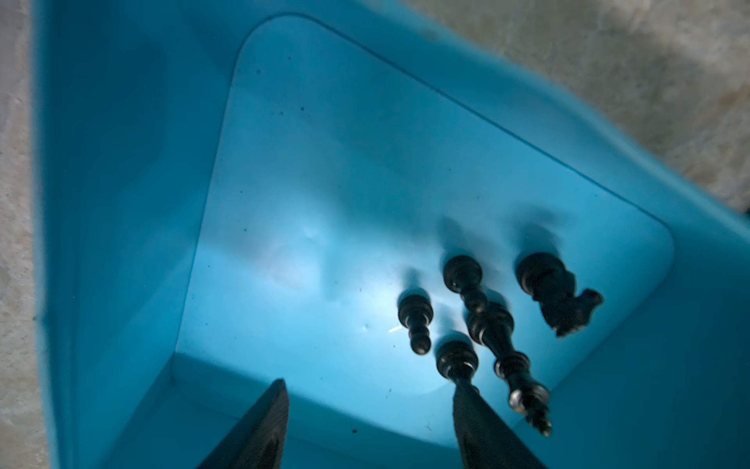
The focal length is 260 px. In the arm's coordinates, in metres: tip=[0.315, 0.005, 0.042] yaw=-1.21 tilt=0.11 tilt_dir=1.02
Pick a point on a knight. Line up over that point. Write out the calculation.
Knight: at (556, 292)
Spot straight below the gripper: (372, 327)
Offset right in the image ~ 0.067 m
Offset up in the image ~ 0.031 m
Image right, in the arm's axes = (cos(yaw), sin(yaw)) = (cos(-1.21), sin(-1.21)) = (0.353, -0.936)
Image up, in the arm's axes = (-sin(yaw), cos(yaw)) = (0.936, 0.353)
Move = offset right * image right + offset up * image up = 0.067 * (0.353, -0.936) + 0.031 * (0.936, 0.353) = (0.053, -0.052) m
Target = tip + move = (0.315, 0.005) + (0.053, -0.052) = (0.368, -0.047) m
Distance to move = sqrt(0.053**2 + (-0.052)**2) = 0.074 m
Already lined up (within 0.02 m)? 0.074 >= 0.02, so no
